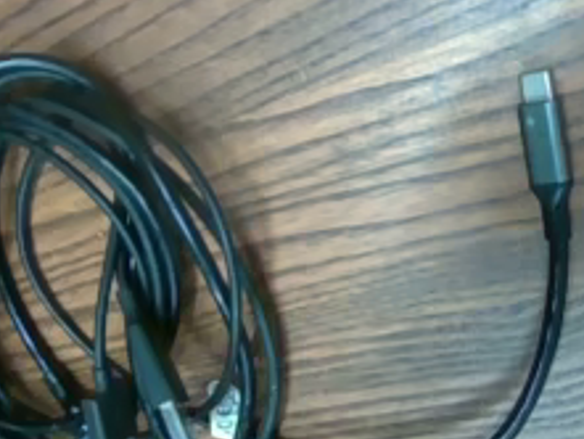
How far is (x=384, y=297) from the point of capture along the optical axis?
24.5 centimetres

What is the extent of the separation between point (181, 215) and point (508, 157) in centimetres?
9.6

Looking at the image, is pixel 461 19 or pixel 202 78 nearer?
pixel 461 19

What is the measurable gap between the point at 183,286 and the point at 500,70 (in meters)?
0.113

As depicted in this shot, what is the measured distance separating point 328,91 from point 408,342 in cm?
7.5

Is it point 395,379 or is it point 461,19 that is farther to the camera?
point 395,379

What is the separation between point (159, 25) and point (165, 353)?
0.096 m

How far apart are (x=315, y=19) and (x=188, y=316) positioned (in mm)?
99

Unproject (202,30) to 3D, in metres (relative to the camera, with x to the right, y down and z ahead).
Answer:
(-0.025, -0.052, 0.245)

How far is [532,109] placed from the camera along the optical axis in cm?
21.6

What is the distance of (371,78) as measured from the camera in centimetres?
23.1

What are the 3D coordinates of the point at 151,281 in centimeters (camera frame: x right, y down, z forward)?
(-4.1, 1.9, 25.9)

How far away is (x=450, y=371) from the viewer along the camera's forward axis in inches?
9.58

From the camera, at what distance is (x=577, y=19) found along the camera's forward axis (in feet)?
0.686

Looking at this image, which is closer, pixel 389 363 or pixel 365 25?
pixel 365 25

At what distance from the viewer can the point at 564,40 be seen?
8.33 inches

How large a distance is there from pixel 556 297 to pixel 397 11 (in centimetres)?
8.5

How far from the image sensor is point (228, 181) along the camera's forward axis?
25.4 centimetres

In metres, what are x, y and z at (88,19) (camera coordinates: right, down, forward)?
(-0.059, -0.058, 0.257)

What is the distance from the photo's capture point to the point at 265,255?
0.838 feet

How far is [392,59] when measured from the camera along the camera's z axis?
0.228 m
